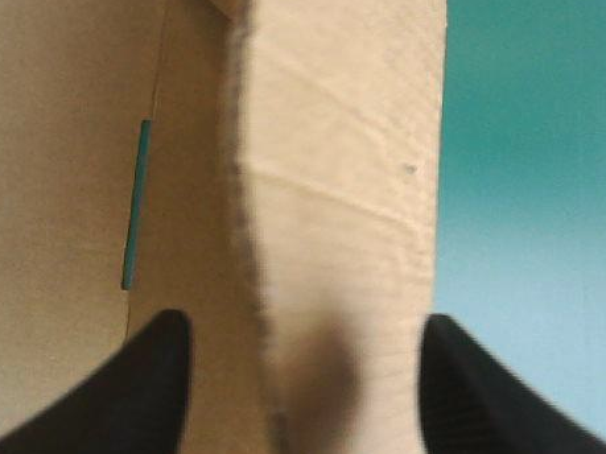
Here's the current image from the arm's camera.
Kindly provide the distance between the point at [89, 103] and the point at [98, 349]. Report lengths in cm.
Around 8.0 cm.
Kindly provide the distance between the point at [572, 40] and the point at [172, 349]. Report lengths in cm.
Around 35.8 cm.
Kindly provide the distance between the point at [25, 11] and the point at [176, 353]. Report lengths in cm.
Around 14.6 cm.
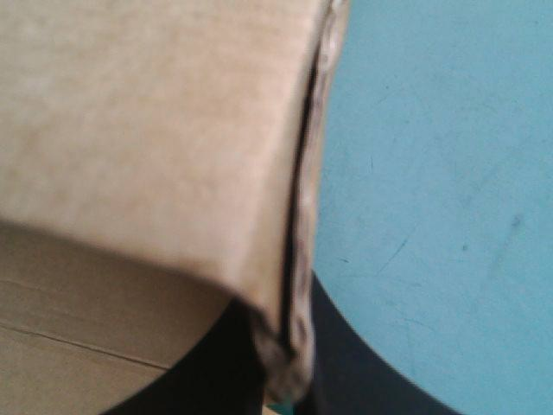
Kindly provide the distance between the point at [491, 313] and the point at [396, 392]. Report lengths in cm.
Around 22.3 cm.
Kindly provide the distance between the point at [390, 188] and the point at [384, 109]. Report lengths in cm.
Around 5.3 cm.
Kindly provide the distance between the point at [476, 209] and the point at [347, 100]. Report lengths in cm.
Around 10.6 cm.
